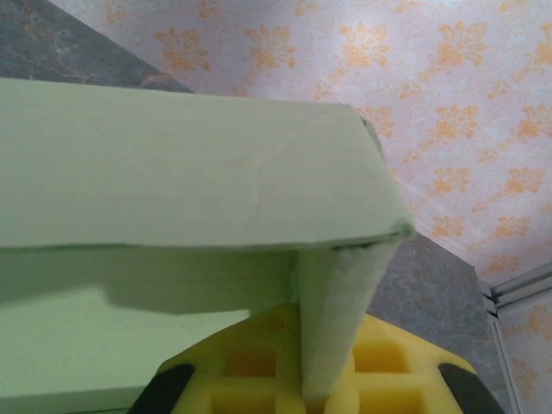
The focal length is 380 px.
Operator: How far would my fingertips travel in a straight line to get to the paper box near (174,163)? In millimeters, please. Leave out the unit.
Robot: 59
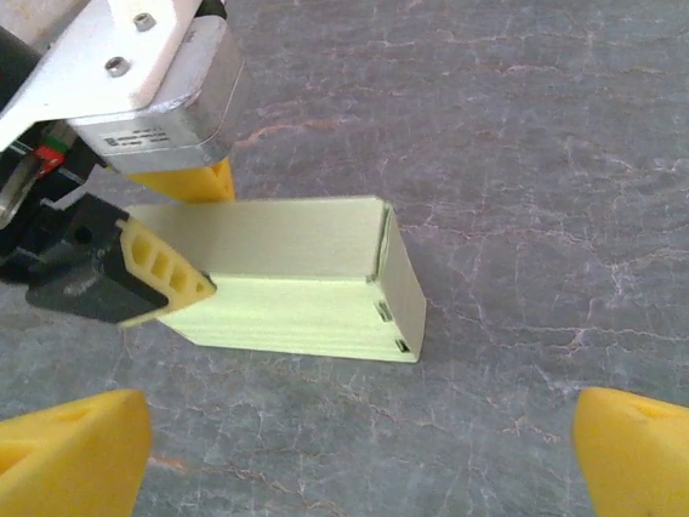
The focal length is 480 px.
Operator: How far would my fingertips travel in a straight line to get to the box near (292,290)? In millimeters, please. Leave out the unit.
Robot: 119
